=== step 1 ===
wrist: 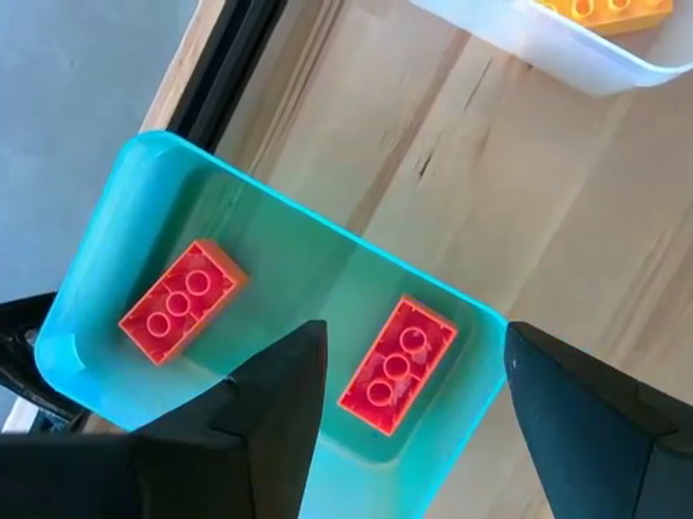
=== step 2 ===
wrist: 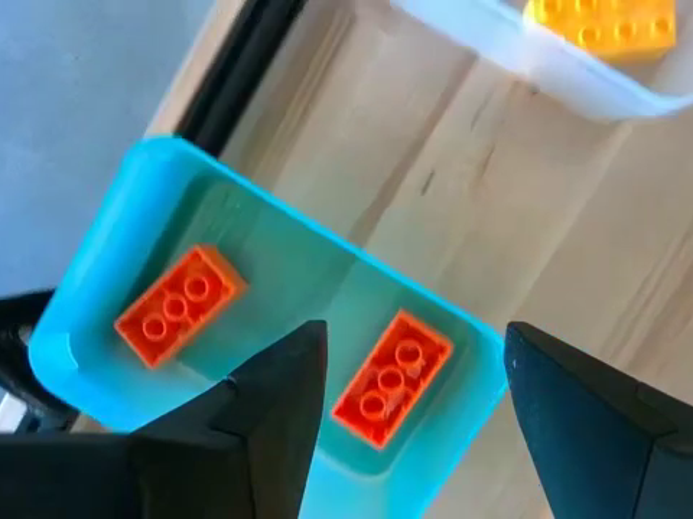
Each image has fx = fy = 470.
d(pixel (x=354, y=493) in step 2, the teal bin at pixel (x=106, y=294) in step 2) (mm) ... 170
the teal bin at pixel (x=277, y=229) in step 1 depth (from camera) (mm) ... 260
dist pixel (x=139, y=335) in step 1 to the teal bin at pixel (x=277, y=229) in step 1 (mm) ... 93
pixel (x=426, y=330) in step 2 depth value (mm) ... 227
